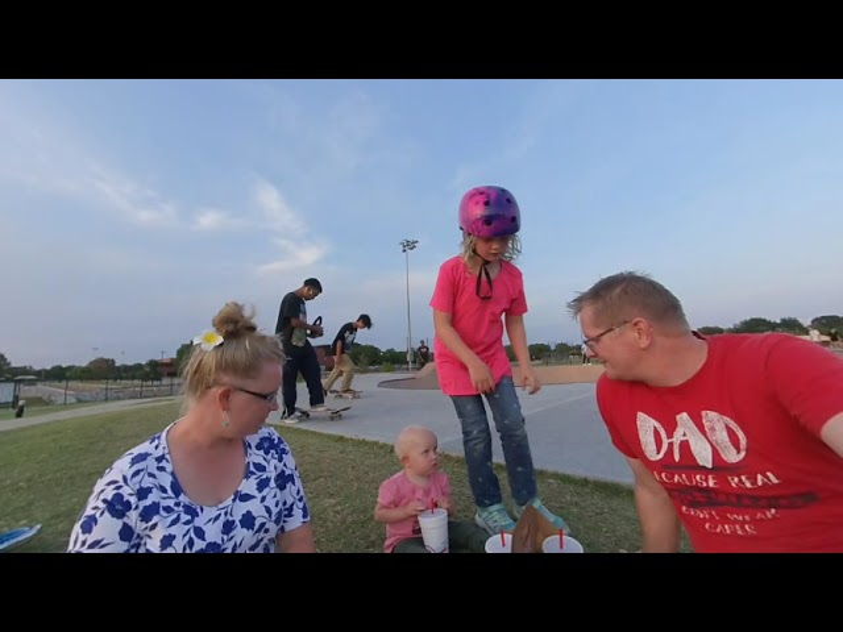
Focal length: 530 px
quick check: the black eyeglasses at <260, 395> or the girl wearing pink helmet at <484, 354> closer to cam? the black eyeglasses
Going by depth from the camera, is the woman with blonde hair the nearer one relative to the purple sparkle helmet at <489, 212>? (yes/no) yes
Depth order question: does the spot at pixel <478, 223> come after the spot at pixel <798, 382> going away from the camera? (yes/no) yes
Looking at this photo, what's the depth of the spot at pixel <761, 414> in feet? 3.5 ft
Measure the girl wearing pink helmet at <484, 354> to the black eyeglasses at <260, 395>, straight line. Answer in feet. 3.1 ft
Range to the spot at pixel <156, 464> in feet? 3.7 ft
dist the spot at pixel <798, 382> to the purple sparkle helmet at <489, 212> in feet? 3.4 ft
